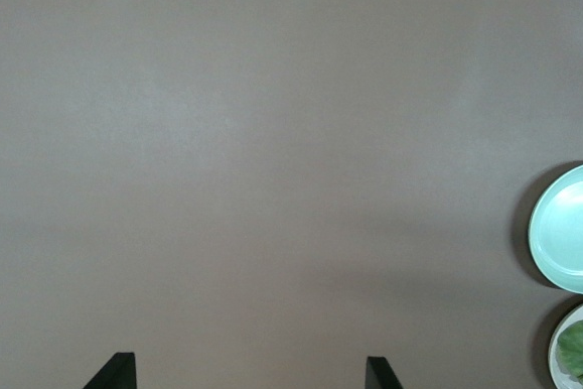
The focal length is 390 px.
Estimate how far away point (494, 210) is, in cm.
58.6
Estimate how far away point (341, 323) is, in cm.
62.1
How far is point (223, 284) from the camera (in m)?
0.616
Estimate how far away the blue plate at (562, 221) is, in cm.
58.3
